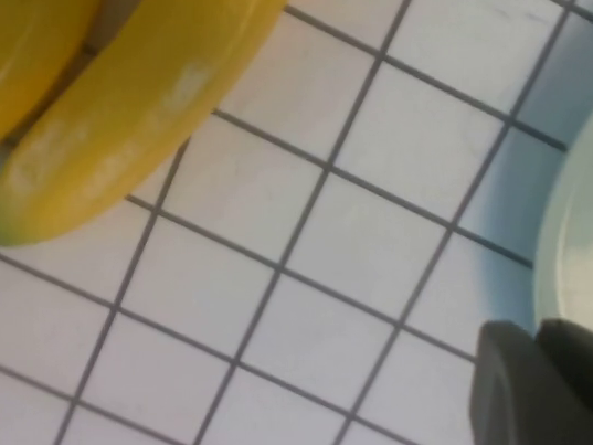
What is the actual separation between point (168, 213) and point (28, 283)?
0.064 metres

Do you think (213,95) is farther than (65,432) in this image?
No

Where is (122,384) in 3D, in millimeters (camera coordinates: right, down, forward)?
(-71, 66, 268)

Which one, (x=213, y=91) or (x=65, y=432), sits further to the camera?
(x=65, y=432)

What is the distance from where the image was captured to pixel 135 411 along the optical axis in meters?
0.269

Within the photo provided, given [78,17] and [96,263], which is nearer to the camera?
[78,17]

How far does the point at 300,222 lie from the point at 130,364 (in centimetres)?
9.0

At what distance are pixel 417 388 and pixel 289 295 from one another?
0.205 ft

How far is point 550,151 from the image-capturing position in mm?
248

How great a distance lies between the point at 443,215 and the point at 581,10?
86 millimetres

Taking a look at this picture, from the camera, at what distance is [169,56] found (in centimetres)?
21.5

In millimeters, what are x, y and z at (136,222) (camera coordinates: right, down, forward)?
(-62, 0, 258)

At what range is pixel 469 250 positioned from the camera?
0.256m

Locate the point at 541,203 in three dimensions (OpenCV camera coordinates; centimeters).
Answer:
(9.0, -0.7, 25.2)

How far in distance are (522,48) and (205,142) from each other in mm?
120

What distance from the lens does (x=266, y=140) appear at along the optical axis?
0.832ft

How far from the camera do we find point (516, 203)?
25.3cm

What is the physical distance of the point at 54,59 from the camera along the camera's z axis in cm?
21.9

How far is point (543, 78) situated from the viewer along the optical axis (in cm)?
24.7

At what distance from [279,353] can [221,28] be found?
125mm

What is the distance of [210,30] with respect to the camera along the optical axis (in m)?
0.214
